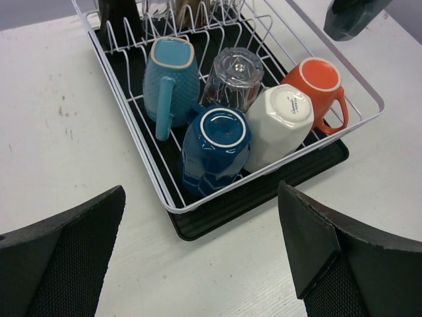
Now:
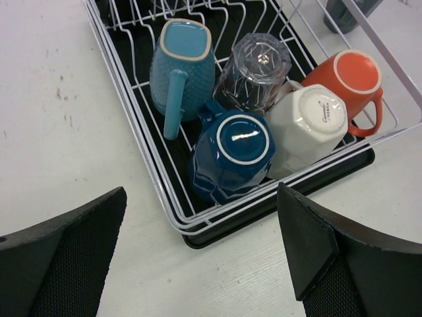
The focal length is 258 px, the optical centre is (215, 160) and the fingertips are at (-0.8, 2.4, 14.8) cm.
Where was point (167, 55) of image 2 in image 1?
[156, 64]
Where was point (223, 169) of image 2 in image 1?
[207, 153]
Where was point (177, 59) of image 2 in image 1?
[165, 67]
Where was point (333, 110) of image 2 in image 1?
[300, 103]
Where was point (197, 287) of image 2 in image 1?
[191, 282]
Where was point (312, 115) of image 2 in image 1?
[282, 109]
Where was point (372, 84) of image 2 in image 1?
[333, 84]
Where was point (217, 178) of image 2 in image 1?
[202, 163]
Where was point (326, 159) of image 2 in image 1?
[301, 150]
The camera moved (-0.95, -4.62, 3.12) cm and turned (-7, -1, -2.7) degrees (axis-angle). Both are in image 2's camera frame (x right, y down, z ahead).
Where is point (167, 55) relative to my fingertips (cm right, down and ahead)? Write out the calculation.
Same point in image 1: (156, 64)
Lens distortion: small
With the camera's turn undone = (156, 64) rotated by (7, 1, 2.7) degrees = (163, 24)
Disparity in y = 24 - 55 = -31 px
Pixels from centre = 24 - 160 = -136 px
Depth = (focal length * move down - pixels from centre * move ahead) / disparity = (258 * (-4.62) - (-136) * 3.12) / (-31) = (-1191.96 - (-424.32)) / (-31) = -767.64 / (-31) = 24.8 cm
Right of the camera = (x - centre x) * depth / focal length = (167 - 215) * 24.8 / 258 = -4.6 cm
Down from the camera = (y - centre y) * depth / focal length = (55 - 160) * 24.8 / 258 = -10.1 cm
Offset = (right, down, depth) - fingertips = (-4.6, -10.1, 24.8) - (-0.8, 2.4, 14.8) = (-3.8, -12.5, 10.0) cm
Between the fingers? no
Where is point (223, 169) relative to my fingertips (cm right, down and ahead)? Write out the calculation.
Same point in image 1: (207, 153)
Lens distortion: small
With the camera's turn undone = (207, 153) rotated by (7, 1, 2.7) degrees = (213, 121)
Disparity in y = 121 - 169 = -48 px
Pixels from centre = 121 - 160 = -39 px
Depth = (focal length * move down - pixels from centre * move ahead) / disparity = (258 * (-4.62) - (-39) * 3.12) / (-48) = (-1191.96 - (-121.68)) / (-48) = -1070.28 / (-48) = 22.3 cm
Right of the camera = (x - centre x) * depth / focal length = (223 - 215) * 22.3 / 258 = 0.7 cm
Down from the camera = (y - centre y) * depth / focal length = (169 - 160) * 22.3 / 258 = 0.8 cm
Offset = (right, down, depth) - fingertips = (0.7, 0.8, 22.3) - (-0.8, 2.4, 14.8) = (1.5, -1.6, 7.5) cm
Between the fingers? no
